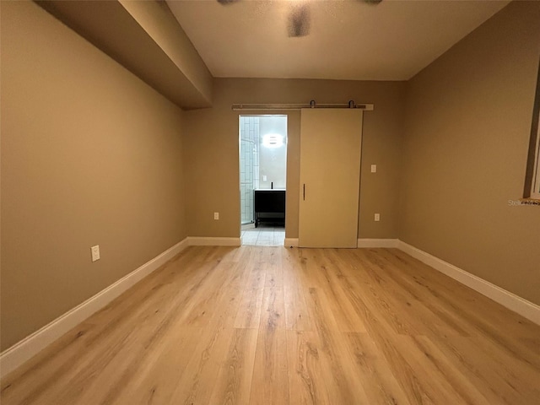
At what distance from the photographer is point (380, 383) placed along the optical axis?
1050 millimetres

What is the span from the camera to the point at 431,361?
1.18m

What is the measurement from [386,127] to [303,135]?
124cm

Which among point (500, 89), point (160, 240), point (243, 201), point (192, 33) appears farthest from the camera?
point (243, 201)

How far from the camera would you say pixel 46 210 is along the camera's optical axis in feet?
4.14

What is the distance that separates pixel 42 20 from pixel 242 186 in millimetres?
3567

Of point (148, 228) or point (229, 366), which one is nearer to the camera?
point (229, 366)

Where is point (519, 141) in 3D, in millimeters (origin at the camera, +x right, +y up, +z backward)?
(1927, 473, -1646)

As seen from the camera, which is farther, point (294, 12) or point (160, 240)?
point (160, 240)

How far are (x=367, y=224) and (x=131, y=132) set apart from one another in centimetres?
321

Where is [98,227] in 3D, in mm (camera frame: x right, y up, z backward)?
(-1316, -191, -1633)

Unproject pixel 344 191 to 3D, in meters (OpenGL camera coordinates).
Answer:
(1.12, 0.16, -3.19)

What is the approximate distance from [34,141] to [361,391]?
7.04ft

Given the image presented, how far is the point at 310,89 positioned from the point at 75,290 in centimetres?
337

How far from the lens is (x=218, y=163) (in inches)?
126

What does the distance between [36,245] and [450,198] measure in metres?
3.44

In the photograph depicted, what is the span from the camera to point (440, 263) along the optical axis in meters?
2.40

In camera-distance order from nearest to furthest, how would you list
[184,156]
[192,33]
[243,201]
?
[192,33], [184,156], [243,201]

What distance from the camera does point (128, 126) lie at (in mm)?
1955

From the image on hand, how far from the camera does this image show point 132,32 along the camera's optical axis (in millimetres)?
1409

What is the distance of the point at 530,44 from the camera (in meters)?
1.57

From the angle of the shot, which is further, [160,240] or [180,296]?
[160,240]

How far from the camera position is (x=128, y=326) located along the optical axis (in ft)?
4.79
